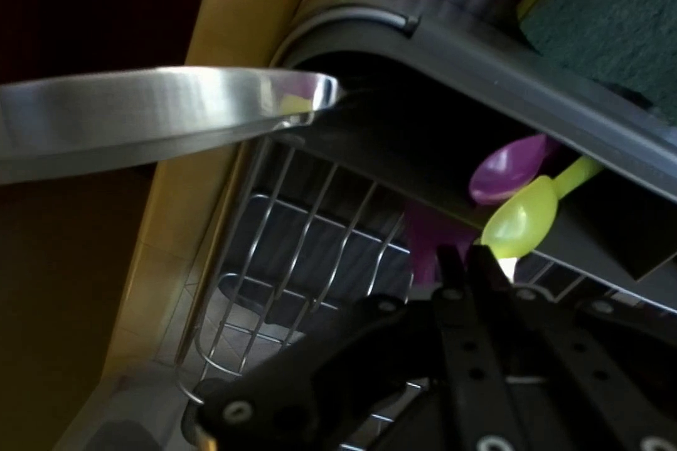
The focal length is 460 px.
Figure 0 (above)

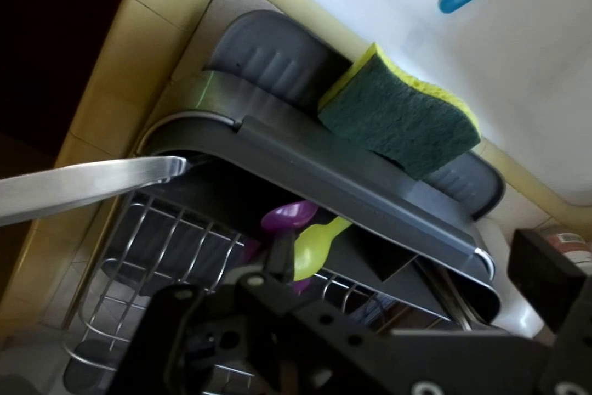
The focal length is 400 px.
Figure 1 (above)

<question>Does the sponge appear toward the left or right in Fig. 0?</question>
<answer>Right</answer>
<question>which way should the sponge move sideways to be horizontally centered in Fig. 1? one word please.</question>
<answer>Left</answer>
